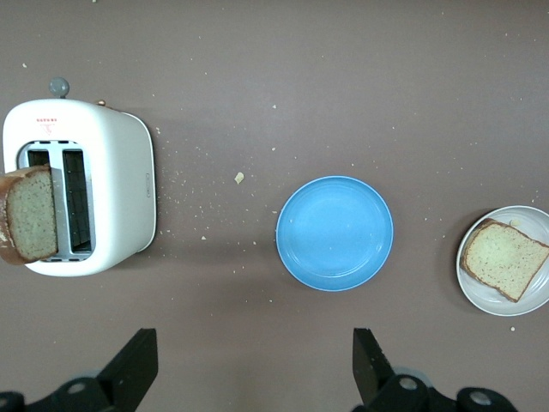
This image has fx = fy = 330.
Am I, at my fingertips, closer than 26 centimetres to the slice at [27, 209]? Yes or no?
No.
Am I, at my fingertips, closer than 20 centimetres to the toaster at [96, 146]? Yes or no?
No.
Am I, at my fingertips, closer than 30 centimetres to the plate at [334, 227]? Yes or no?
No.
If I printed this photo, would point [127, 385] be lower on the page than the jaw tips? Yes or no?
Yes.
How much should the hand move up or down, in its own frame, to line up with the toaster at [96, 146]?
11.8 centimetres up.
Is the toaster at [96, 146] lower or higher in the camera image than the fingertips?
Higher.
